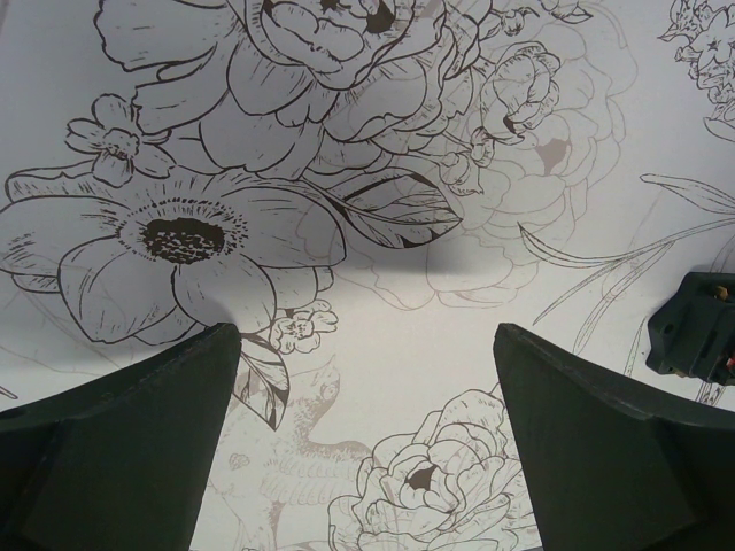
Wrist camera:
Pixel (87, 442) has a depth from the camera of 73 millimeters.
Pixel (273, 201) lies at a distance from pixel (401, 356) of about 80 millimeters.
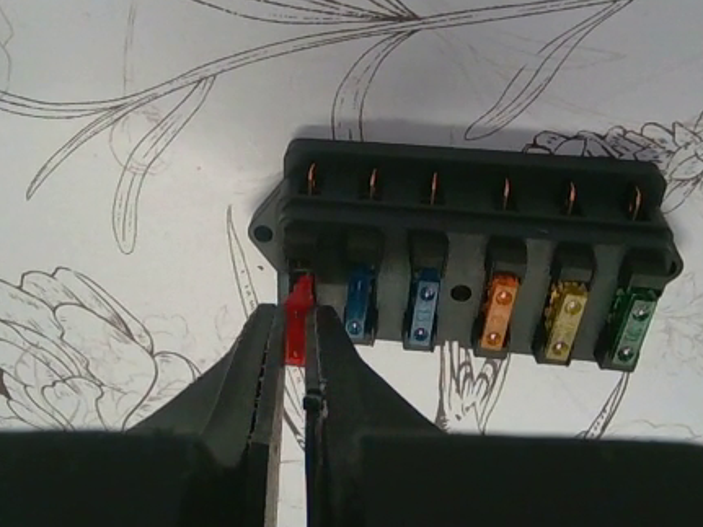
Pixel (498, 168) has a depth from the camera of 160 millimeters.
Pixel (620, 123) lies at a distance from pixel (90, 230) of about 152 millimeters.
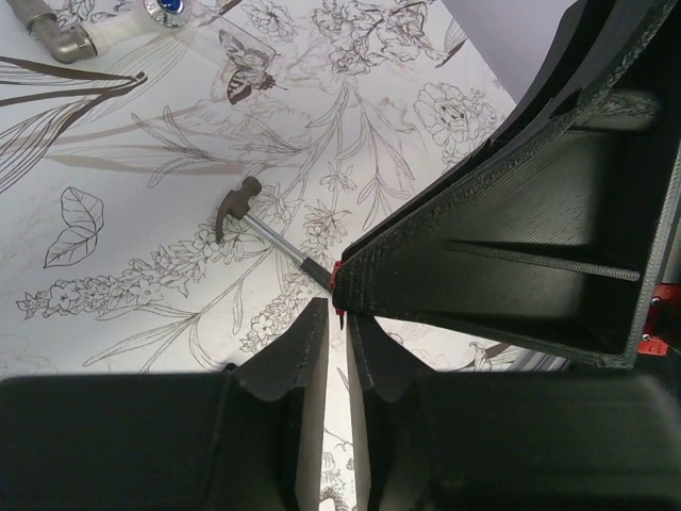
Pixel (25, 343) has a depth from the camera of 276 millimeters.
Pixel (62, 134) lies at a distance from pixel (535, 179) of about 361 millimeters.
